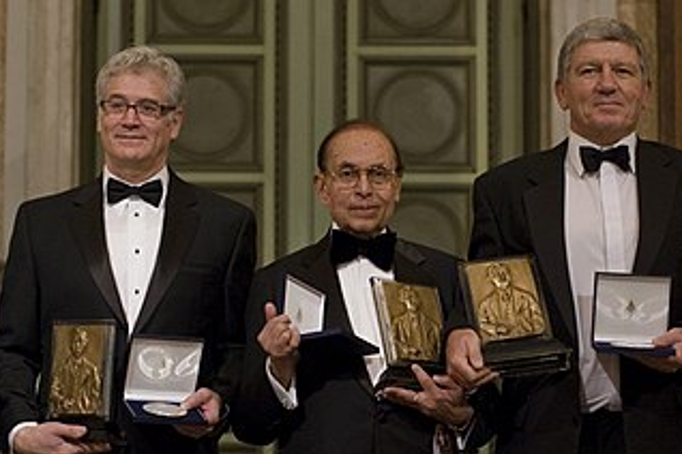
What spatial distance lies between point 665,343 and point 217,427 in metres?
1.01

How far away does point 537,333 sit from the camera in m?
3.74

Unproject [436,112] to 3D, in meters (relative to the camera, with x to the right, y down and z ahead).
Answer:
(0.46, -0.56, 8.47)

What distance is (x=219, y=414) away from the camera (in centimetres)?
387

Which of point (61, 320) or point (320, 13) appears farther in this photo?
point (320, 13)

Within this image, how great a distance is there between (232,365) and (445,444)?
0.53 meters

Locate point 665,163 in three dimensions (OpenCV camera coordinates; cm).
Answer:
(76, -15, 408)

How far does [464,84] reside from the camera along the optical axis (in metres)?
8.50

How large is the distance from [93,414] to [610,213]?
4.20 ft

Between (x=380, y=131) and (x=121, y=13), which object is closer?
(x=380, y=131)

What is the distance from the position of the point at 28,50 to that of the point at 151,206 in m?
4.17

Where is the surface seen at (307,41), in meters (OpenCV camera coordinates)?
(-0.16, -0.90, 8.47)

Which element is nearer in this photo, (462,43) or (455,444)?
(455,444)

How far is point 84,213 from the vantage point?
13.5ft

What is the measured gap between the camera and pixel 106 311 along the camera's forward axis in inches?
157

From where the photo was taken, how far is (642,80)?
409 centimetres

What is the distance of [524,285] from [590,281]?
288 mm

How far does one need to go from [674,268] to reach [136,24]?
16.2ft

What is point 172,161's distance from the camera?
8440 millimetres

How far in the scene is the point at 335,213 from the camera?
403cm

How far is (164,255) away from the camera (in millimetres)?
4035
